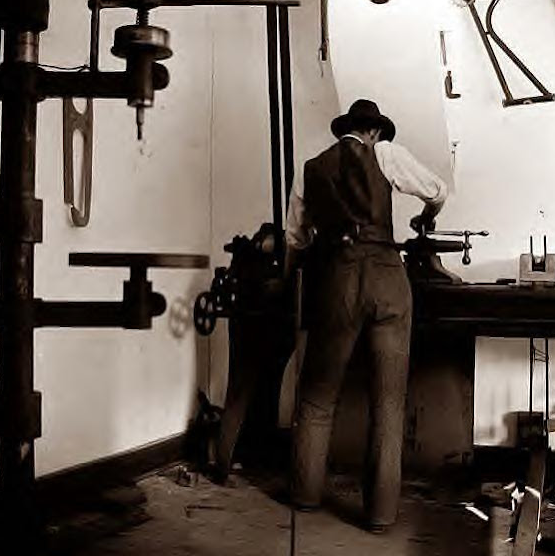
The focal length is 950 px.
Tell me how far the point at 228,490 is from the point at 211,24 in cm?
223

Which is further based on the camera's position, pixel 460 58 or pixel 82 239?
pixel 460 58

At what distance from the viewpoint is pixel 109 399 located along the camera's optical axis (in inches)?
149

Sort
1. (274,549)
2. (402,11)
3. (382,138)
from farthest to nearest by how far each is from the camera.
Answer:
(402,11), (382,138), (274,549)

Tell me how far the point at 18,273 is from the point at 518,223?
295 cm

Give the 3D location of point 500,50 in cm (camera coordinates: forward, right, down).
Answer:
(422, 99, -101)

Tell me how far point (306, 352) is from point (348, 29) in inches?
69.7

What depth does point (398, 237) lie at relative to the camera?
174 inches

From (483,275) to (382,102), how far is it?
36.7 inches

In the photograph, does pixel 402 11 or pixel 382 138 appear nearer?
pixel 382 138

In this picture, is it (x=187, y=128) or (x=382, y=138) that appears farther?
(x=187, y=128)

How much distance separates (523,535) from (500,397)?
149 centimetres

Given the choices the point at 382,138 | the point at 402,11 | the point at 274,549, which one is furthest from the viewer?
the point at 402,11

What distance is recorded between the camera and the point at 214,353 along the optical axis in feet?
15.4

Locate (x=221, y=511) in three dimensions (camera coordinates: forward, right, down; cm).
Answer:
(358, -21, 88)

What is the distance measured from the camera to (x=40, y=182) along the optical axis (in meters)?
3.27

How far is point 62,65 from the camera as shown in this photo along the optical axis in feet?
11.0

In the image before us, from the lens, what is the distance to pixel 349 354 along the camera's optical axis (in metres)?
3.43

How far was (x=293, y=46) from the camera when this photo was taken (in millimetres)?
4628

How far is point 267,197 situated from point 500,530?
78.8 inches

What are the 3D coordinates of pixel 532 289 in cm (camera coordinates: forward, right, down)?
(356, 95, 4)

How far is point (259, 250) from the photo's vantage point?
157 inches

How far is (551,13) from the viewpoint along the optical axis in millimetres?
4149
